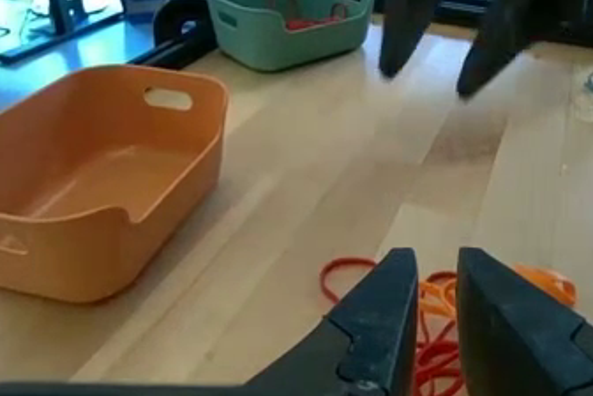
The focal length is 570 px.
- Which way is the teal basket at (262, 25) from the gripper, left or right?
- My answer: left.
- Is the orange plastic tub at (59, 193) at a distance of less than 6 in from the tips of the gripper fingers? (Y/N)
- N
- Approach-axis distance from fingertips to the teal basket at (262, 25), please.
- 40.2 cm forward.
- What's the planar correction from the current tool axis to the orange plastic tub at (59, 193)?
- Go 20.0 cm left and 6.9 cm down.
